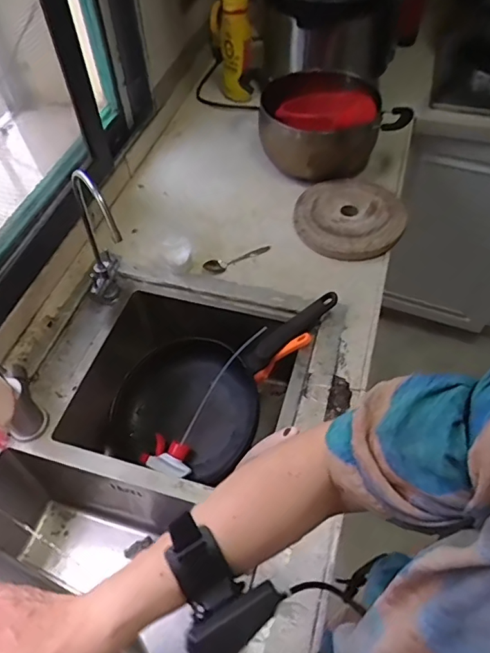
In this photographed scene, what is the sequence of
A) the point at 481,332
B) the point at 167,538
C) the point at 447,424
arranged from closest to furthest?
the point at 447,424, the point at 167,538, the point at 481,332

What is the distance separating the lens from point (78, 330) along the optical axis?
2.813 ft

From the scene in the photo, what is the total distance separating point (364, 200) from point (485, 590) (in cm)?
87.4

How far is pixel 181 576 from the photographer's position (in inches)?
13.75

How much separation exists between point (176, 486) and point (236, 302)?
1.124ft

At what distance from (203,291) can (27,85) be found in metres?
0.814

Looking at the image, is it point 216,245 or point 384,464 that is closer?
point 384,464

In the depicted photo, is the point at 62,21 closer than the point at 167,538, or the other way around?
the point at 167,538

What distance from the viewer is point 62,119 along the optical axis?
4.468ft

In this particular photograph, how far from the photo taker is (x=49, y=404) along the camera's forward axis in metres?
0.760

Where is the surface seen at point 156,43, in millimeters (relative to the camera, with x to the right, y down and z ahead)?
(-205, -660, 1166)

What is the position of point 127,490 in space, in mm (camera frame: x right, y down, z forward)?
(-164, 230, 706)

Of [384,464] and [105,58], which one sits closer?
[384,464]

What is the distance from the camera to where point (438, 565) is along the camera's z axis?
27.0cm

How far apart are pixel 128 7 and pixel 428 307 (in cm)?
133.8

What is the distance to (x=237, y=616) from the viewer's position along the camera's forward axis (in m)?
0.358

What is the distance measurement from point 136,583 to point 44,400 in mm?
481

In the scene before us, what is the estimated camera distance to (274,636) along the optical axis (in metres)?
0.562

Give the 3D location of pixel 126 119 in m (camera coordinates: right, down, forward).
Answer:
(-0.266, -0.465, 1.124)

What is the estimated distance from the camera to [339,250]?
94.6cm

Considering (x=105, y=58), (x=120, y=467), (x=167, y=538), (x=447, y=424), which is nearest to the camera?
(x=447, y=424)

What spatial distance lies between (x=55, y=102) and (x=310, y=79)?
667mm

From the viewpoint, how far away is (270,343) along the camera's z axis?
85.8 cm
